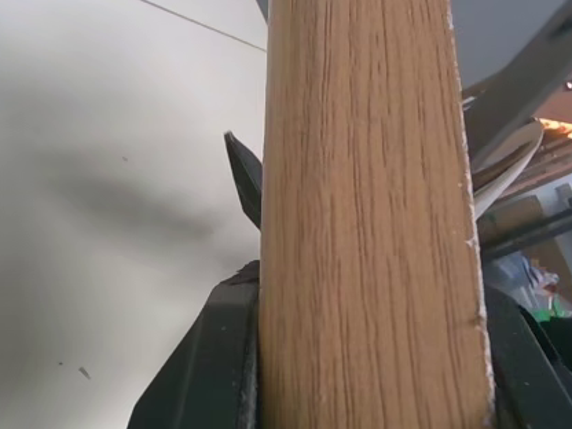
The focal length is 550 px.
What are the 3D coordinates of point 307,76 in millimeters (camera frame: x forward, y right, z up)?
(85, 3, 22)

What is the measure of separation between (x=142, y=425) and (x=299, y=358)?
2.0 cm

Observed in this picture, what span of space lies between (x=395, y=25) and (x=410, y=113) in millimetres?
18

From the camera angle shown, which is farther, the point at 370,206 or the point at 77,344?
the point at 77,344

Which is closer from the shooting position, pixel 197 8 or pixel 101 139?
pixel 101 139

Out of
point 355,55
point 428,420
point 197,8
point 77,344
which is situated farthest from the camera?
point 197,8

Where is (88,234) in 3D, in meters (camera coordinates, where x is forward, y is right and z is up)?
(0.243, -0.088, -0.009)

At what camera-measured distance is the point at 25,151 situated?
0.761 ft

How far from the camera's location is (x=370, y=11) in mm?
91

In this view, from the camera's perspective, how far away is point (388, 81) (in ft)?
0.28

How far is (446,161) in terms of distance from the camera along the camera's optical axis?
3.03 inches

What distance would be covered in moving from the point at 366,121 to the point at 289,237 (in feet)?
0.07

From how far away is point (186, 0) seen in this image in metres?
0.44

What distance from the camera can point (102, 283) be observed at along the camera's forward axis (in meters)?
0.24

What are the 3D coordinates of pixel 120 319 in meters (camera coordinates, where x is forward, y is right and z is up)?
(0.237, -0.072, -0.046)

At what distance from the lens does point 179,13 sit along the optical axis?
0.42m

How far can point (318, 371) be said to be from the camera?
0.214ft

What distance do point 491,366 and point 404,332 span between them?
0.037ft

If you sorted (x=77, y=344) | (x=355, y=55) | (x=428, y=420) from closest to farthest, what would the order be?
(x=428, y=420) < (x=355, y=55) < (x=77, y=344)

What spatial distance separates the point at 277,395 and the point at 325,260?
0.059ft

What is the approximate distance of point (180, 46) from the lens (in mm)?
402
